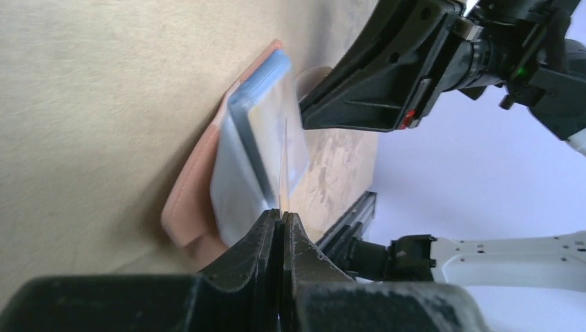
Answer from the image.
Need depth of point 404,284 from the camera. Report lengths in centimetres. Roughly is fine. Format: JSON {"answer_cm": 3}
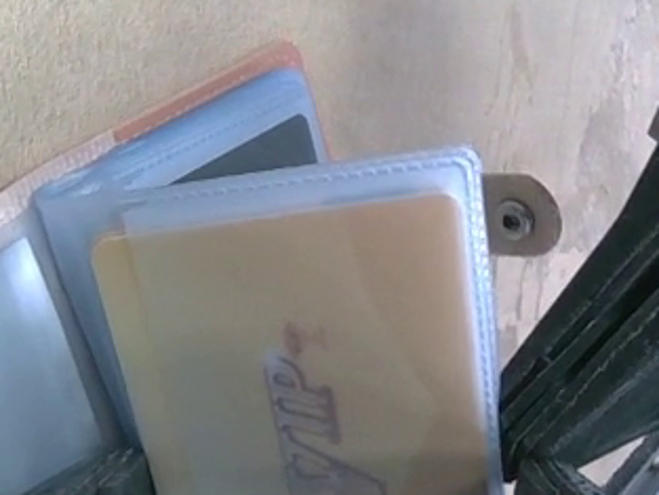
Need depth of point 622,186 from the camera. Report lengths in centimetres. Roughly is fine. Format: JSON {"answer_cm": 44}
